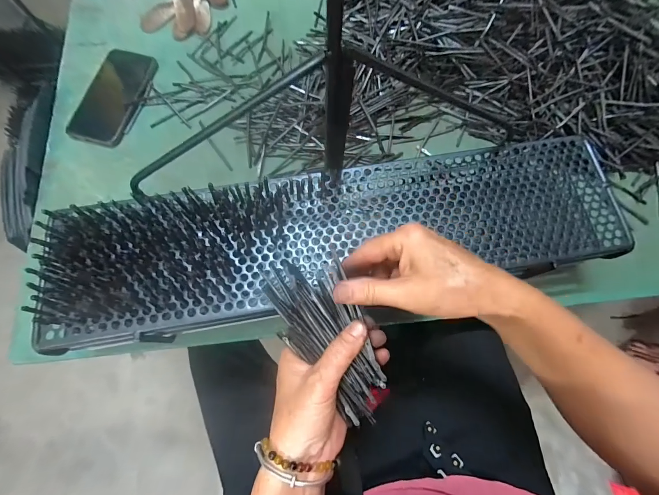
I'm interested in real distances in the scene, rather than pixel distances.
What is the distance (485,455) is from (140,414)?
92.6 cm

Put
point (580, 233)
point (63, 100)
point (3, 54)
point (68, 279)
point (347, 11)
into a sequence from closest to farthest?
point (68, 279) → point (580, 233) → point (63, 100) → point (347, 11) → point (3, 54)

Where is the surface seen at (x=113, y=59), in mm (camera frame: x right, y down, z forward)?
(-345, -299, 479)

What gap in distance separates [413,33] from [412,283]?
44.4cm

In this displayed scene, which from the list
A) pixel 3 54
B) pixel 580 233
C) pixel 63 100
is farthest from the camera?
pixel 3 54

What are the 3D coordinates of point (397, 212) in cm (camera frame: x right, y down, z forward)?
(7.4, -3.8, 32.6)

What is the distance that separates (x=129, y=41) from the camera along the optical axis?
49.5 centimetres

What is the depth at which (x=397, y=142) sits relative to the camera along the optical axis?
17.59 inches

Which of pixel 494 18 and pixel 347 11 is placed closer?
pixel 494 18

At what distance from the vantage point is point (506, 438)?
15.46 inches

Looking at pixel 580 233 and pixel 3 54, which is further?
pixel 3 54

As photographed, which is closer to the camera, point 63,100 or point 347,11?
point 63,100

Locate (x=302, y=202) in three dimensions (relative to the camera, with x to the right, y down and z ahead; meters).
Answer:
(-0.029, -0.049, 0.327)

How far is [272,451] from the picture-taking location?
0.219m

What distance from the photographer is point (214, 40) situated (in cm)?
49.7

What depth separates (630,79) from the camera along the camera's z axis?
41.8 cm

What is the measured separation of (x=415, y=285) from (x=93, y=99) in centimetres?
53.9

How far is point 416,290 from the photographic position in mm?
222

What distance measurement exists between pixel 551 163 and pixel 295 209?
29.8 cm

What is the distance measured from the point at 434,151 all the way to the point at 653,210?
0.318 metres

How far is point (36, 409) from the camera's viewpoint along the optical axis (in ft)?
2.860

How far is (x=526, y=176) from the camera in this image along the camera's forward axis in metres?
0.340

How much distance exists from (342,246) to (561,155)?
27.8cm
